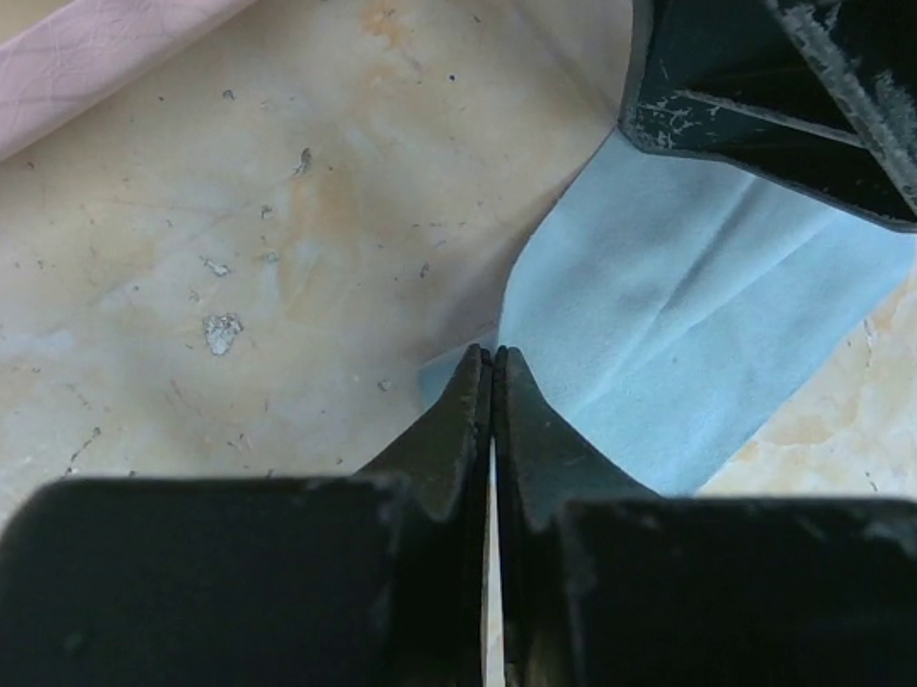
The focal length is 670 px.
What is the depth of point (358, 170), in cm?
15.8
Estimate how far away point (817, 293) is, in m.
0.182
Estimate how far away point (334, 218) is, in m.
0.156
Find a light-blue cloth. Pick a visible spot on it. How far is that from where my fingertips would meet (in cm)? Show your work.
Where the fingertips would meet: at (496, 365), depth ≈ 14.9 cm
Light-blue cloth: at (688, 322), depth ≈ 17.1 cm
Forward = object depth - fingertip depth = 17.1 - 14.9 = 2.2 cm
Right of the fingertips ≈ 4.9 cm
Down from the fingertips ≈ -0.8 cm
Straight-line distance = √(forward² + right² + down²) = √(2.2² + 4.9² + (-0.8)²) = 5.4 cm
